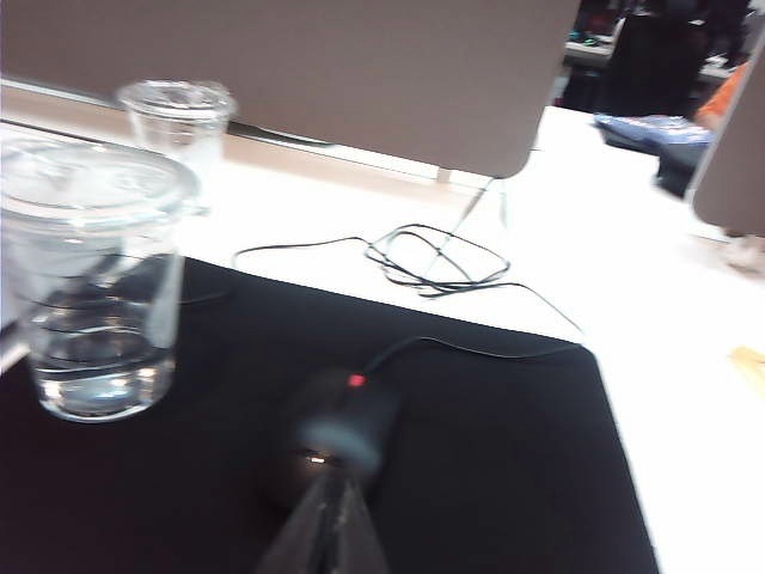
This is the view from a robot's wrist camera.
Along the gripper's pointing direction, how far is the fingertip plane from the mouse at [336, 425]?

132mm.

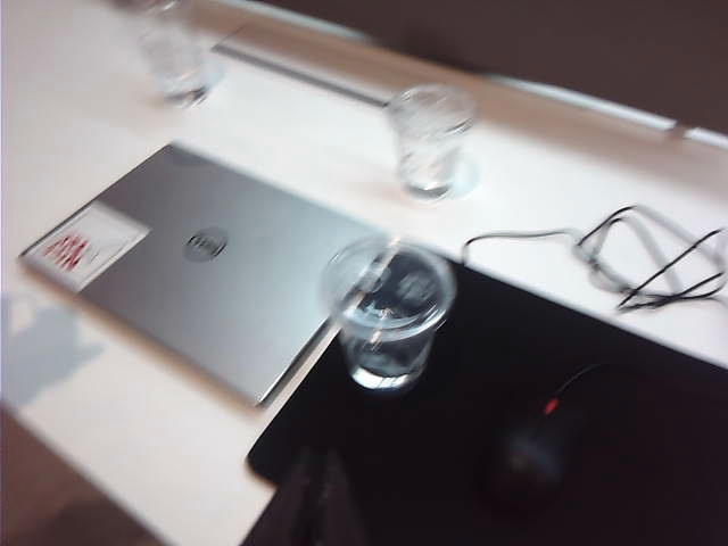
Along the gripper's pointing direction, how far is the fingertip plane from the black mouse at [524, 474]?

185mm.

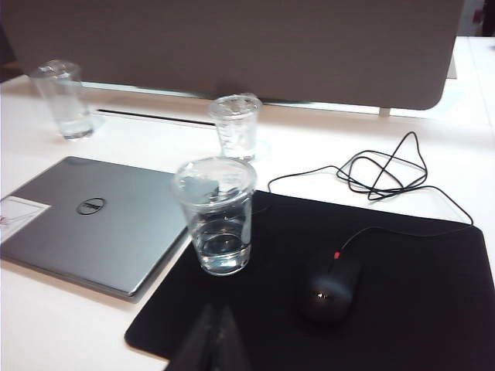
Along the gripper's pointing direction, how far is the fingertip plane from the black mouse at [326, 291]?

192mm.

